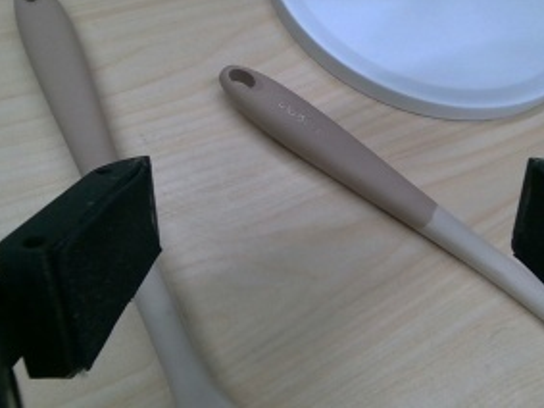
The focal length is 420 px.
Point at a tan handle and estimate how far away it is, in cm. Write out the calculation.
Location: (285, 116)
Opposite edges: (222, 71), (429, 219)
Size in the image = √((429 − 222)² + (219 − 71)²) = 254 px
Real size ≈ 11.7 cm
Depth = focal length × real size ÷ size in the image = 420 × 11.7 ÷ 254 = 19.3 cm
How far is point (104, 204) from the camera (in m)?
0.076
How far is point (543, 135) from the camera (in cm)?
22.8
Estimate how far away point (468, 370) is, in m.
0.173
